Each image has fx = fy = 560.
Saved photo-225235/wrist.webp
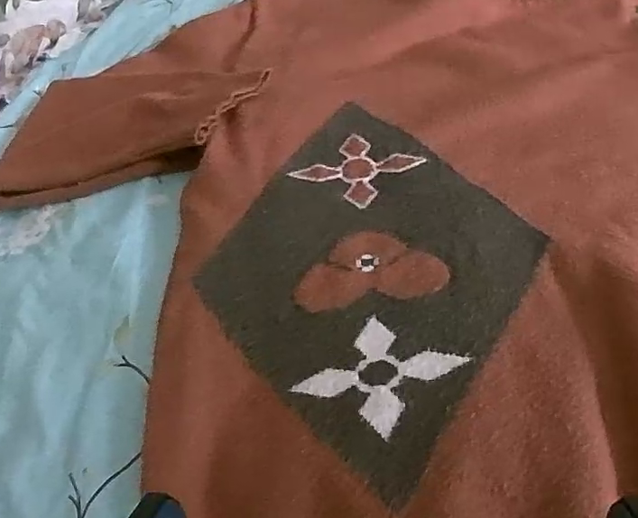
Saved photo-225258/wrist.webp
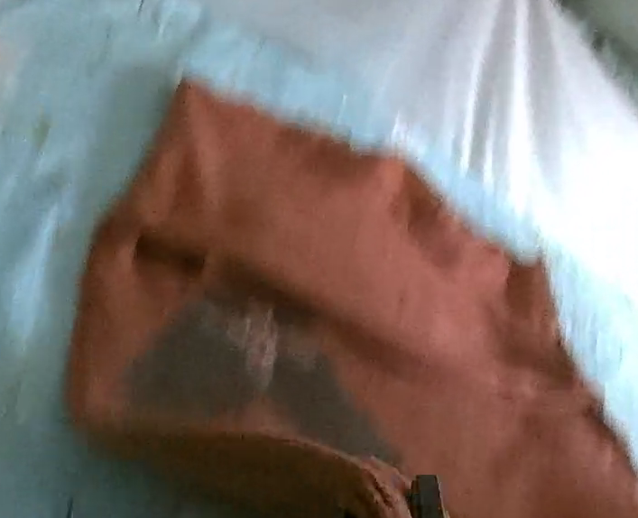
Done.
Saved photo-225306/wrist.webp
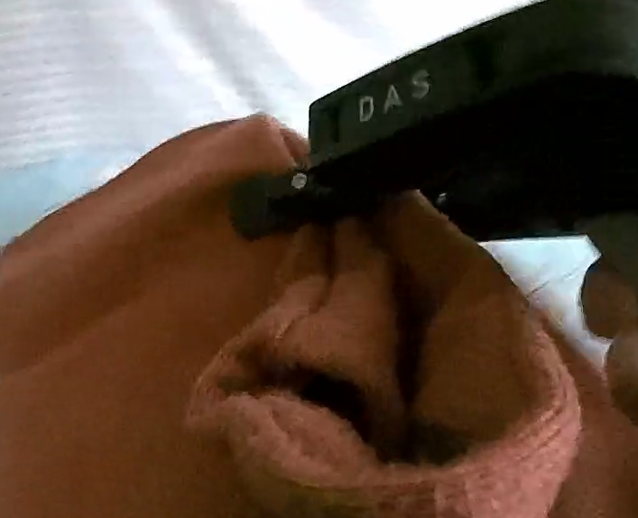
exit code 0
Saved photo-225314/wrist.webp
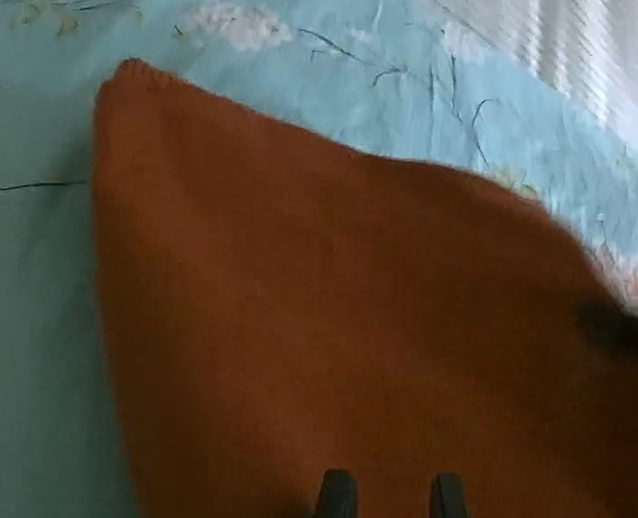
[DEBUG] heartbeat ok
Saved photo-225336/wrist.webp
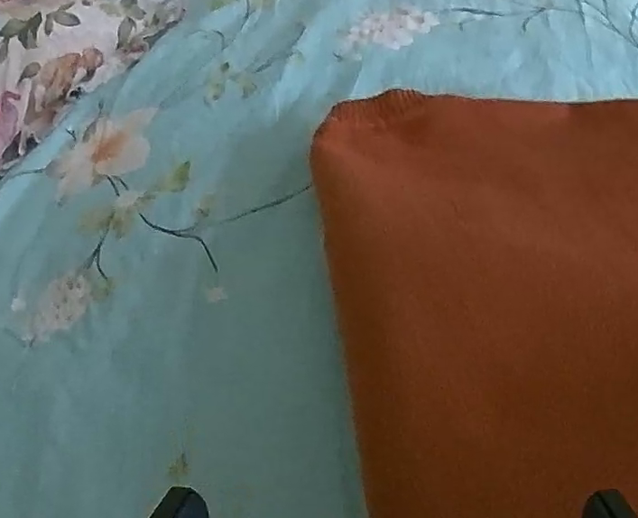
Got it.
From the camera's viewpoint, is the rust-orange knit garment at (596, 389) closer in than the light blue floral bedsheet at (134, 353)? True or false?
True

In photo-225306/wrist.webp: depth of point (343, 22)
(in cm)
The camera is 44.4 centimetres from point (343, 22).

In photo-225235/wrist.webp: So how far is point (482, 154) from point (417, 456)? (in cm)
The distance is about 17.0 centimetres.

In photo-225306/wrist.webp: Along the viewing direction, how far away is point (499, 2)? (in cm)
47.1 centimetres.

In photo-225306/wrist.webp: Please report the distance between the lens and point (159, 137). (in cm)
Roughly 44.8 centimetres.

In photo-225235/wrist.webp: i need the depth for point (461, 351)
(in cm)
Depth: 20.8 centimetres.

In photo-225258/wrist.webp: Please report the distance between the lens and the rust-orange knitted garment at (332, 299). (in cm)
Roughly 37.1 centimetres.

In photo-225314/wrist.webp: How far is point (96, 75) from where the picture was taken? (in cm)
Point (96, 75) sits about 27.8 centimetres away.

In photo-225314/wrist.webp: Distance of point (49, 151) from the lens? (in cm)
Around 23.0 centimetres.

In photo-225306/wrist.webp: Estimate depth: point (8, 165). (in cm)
About 41.5 centimetres from the camera.

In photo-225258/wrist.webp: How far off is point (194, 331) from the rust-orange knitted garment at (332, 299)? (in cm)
It's about 10.9 centimetres.

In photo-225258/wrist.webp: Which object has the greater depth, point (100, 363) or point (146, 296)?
My answer is point (146, 296).

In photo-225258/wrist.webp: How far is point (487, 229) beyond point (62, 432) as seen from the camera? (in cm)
My estimate is 45.8 centimetres.

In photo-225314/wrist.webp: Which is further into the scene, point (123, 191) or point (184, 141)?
Point (184, 141), by depth.

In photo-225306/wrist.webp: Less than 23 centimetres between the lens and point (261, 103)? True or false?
False

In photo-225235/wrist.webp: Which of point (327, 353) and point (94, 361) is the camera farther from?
Point (94, 361) is more distant.

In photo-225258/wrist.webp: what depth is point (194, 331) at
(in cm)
I'd say 29.4 centimetres.

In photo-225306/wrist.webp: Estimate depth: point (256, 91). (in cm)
Approximately 45.3 centimetres.

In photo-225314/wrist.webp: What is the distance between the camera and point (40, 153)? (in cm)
22.6 centimetres from the camera.

